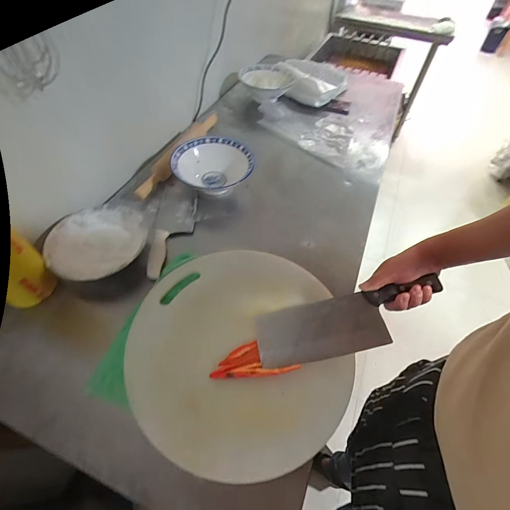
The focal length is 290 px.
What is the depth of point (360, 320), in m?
0.459
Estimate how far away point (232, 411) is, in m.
0.461
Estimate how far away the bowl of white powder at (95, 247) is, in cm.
58.8
